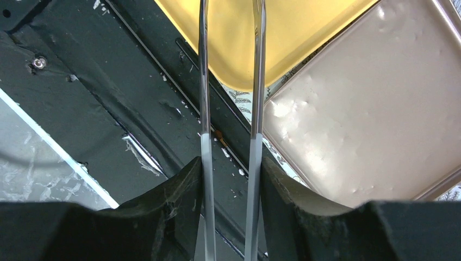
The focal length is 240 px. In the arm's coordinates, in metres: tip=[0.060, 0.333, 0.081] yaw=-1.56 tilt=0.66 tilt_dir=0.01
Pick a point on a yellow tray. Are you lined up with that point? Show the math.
Yellow tray: pixel (304, 21)
Going straight down, the gripper lands at: (232, 135)
Gap right in the picture ~ 0.061 m
Gap up in the picture ~ 0.099 m
Picture right, in the arm's axes = (cos(yaw), sin(yaw)) = (cos(-1.56), sin(-1.56)) = (0.011, -1.000)
Picture up, in the arm's axes = (-sin(yaw), cos(yaw)) = (1.000, 0.011)
Move = gap right * picture right + gap up * picture up = 0.061 * (0.011, -1.000) + 0.099 * (1.000, 0.011) = (0.100, -0.060) m
New position = tip + move = (0.060, 0.333) + (0.100, -0.060) = (0.160, 0.273) m
Distance to move = sqrt(0.100**2 + (-0.060)**2) = 0.117 m
Lined up (within 0.02 m)? 0.117 >= 0.02, so no
